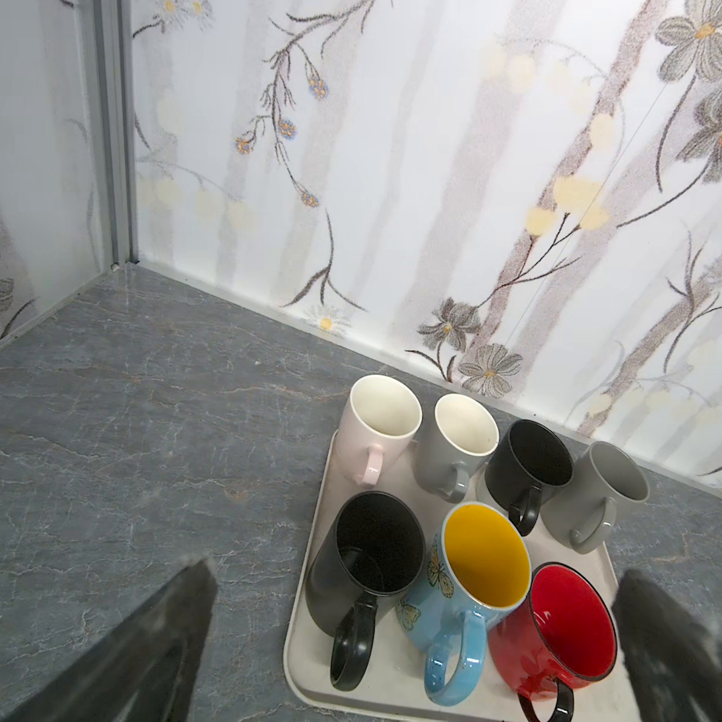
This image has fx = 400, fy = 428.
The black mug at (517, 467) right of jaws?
yes
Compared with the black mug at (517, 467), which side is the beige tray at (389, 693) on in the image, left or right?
left
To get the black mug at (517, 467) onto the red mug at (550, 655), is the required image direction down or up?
down
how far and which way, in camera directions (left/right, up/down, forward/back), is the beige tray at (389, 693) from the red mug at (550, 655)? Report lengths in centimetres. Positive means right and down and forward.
[-12.9, 3.7, 1.1]
